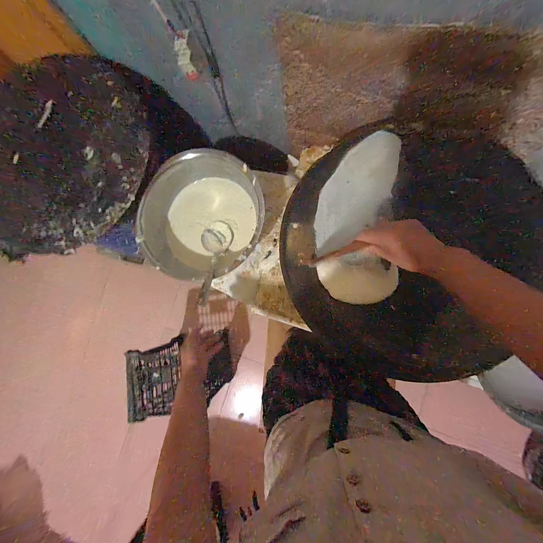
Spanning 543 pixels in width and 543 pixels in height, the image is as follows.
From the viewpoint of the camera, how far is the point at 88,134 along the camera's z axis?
1.828 feet

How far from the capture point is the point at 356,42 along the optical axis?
0.506 metres

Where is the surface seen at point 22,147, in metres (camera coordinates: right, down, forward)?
(-0.451, -0.225, 0.420)

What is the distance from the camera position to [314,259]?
1.591 ft

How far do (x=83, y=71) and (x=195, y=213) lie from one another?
41.0cm

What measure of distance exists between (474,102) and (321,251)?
1.447 feet

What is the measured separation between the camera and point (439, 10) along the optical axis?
43.0 centimetres

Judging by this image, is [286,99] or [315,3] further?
[286,99]

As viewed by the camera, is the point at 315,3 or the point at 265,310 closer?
the point at 315,3

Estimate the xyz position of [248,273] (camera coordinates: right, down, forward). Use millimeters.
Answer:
(-79, 7, 782)

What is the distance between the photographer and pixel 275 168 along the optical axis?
35.79 inches

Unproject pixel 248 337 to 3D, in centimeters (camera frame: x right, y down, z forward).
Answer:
(-12.4, 36.0, 126.2)

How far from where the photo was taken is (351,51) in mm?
519

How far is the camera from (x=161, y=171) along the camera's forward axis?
0.734 metres

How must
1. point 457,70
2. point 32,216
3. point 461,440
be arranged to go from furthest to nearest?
1. point 461,440
2. point 457,70
3. point 32,216

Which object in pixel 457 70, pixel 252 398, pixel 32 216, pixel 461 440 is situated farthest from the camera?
pixel 252 398

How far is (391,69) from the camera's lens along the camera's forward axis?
520 millimetres

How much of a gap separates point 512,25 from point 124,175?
86.6cm

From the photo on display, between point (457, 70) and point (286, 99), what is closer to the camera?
point (457, 70)

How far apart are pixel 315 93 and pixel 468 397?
2.901 ft

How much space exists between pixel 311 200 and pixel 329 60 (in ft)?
1.118

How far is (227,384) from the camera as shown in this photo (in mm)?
1218

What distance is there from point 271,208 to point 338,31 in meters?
0.441
